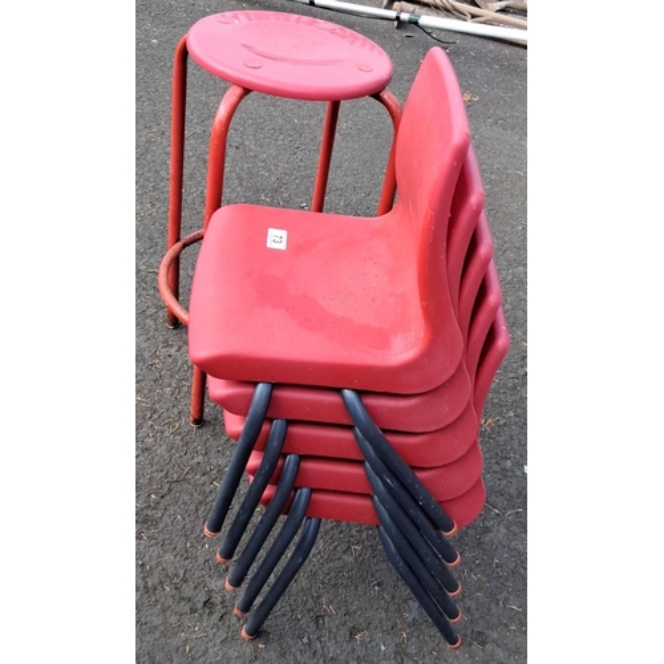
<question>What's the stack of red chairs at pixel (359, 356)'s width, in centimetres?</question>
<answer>roughly 40.0 centimetres</answer>
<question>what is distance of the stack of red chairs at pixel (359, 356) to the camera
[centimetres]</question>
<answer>About 136.4 centimetres from the camera.</answer>
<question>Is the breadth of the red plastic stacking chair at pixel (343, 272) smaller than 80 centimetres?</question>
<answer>Yes.</answer>
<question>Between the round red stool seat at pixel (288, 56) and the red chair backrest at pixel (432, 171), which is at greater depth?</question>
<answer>The round red stool seat lies farther out.</answer>
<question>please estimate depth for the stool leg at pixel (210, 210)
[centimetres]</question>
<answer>Maybe 160.5 centimetres.</answer>
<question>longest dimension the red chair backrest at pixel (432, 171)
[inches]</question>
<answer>Around 13.3 inches long.</answer>
